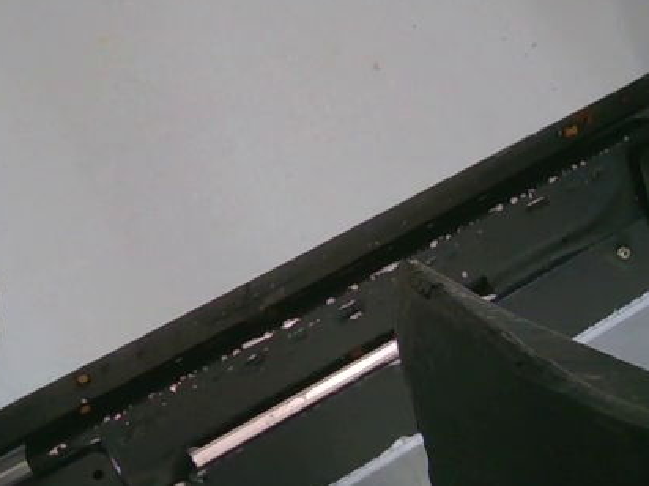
Find the distance between the spot at 159,52 and the camera. Use inches. Just the number.

14.4

Depth reading at the spot at pixel 63,140, in inches? Just the number.

13.9

What's the distance from my viewpoint to the spot at pixel 60,288, in inches? Just the number.

14.5

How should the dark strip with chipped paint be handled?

Touch it gently so that no more paint flakes off.

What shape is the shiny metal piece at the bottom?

long, straight and narrow

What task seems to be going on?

unclear; no object is visibly being handled

